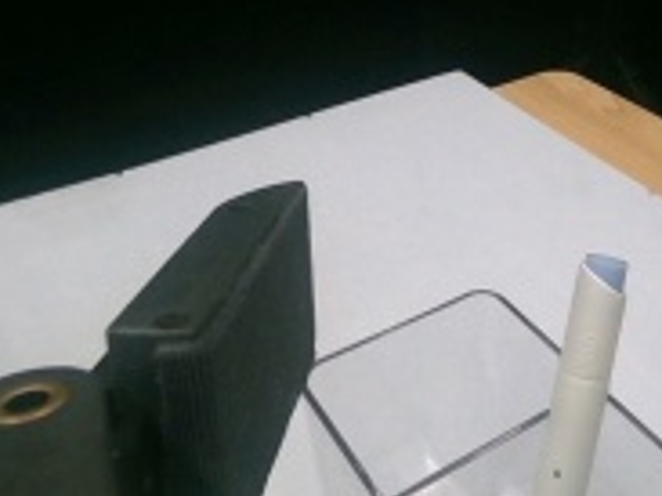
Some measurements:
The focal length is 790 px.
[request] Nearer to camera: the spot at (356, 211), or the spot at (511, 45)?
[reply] The spot at (356, 211).
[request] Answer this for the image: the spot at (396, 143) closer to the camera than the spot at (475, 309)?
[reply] No.
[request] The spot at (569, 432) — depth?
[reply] 0.178 meters.
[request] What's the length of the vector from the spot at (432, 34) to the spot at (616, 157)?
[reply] 0.650 meters.
